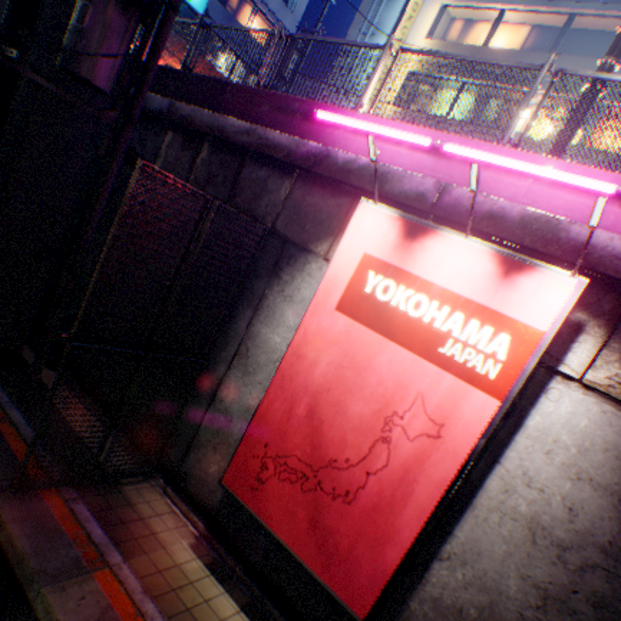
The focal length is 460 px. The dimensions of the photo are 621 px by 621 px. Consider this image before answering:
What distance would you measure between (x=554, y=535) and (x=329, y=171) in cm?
543

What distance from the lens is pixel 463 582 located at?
511cm

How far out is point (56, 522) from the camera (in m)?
5.86

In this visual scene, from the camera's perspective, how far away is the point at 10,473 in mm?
6320

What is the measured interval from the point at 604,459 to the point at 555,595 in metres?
1.52

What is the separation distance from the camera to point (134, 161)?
999cm

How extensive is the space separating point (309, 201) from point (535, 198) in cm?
308

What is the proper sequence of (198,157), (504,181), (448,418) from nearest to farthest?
(448,418) < (504,181) < (198,157)

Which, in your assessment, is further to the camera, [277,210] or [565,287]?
[277,210]

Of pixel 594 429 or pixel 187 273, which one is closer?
pixel 594 429

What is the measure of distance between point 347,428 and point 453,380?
1.38 metres

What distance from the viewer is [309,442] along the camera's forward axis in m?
5.77

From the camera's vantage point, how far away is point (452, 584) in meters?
5.16

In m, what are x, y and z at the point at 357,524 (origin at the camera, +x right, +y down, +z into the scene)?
(0.55, 2.54, 5.22)

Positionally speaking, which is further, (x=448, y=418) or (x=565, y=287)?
(x=448, y=418)

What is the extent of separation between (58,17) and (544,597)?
10.9 meters

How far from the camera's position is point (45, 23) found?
8.07m

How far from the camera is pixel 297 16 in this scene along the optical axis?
111ft

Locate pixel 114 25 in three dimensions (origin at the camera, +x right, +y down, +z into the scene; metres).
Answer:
(-2.81, -3.99, 6.85)

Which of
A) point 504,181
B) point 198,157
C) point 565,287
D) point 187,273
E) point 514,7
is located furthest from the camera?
point 514,7

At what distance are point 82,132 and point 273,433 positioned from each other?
6.88m

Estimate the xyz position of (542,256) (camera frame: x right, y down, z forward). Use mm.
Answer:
(2563, -568, 5408)

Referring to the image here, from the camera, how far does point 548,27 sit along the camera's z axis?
2102 centimetres
